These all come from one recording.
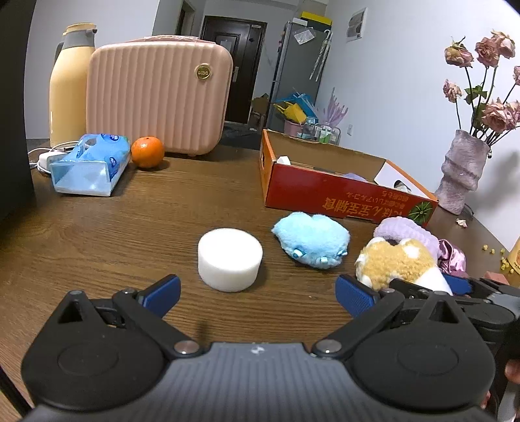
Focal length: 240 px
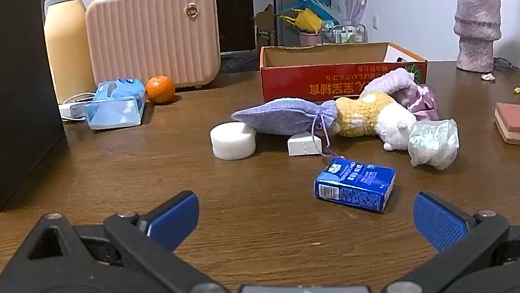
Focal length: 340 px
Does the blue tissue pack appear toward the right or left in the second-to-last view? Left
